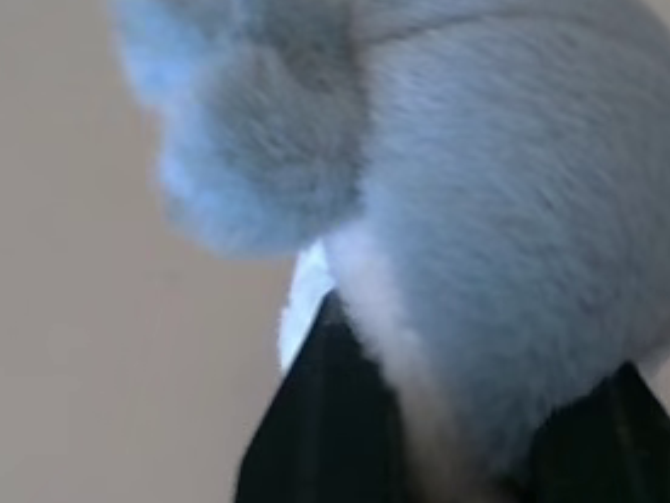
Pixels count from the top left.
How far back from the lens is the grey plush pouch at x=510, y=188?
9.3 cm
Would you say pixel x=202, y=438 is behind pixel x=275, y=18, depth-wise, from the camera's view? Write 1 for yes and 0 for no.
1
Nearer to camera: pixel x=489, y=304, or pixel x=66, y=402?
pixel x=489, y=304
